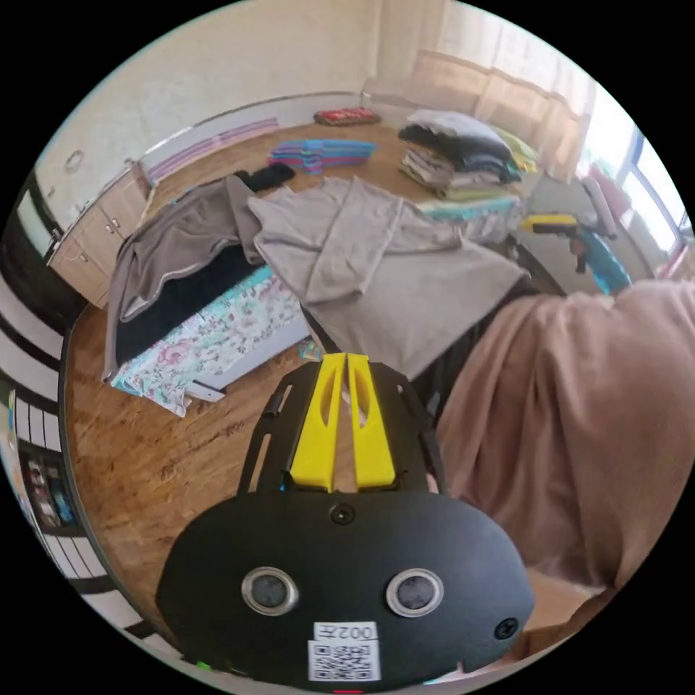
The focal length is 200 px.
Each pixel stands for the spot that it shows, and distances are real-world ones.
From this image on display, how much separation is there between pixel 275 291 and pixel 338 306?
31.7 centimetres

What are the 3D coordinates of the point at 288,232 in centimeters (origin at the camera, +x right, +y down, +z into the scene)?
(-16.8, -32.3, 48.0)

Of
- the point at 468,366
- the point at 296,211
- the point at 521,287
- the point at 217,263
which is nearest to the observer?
the point at 468,366

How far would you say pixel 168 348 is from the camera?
17.67 inches

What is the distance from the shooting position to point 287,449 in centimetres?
6.7

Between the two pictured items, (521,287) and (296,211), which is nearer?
(521,287)

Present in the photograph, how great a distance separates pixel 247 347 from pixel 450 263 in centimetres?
70.6

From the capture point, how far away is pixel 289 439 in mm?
71

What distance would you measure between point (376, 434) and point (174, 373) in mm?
769

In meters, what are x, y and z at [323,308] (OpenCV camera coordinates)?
(-0.049, -0.080, 0.362)

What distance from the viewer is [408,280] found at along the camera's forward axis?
395mm

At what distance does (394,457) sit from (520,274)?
0.492 metres

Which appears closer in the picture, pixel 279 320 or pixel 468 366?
pixel 468 366

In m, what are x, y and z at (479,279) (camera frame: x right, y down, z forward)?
(0.273, -0.153, 0.367)

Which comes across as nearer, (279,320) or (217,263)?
(217,263)

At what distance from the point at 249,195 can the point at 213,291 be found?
1.414 feet

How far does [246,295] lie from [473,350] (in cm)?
55.1

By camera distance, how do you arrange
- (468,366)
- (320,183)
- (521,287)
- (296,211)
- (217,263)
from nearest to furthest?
1. (468,366)
2. (521,287)
3. (217,263)
4. (296,211)
5. (320,183)

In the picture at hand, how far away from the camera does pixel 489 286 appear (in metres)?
0.353

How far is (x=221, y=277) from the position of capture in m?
0.447

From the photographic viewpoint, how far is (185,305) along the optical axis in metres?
0.422

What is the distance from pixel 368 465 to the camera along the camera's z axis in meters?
0.064

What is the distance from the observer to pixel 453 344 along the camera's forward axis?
0.284 m
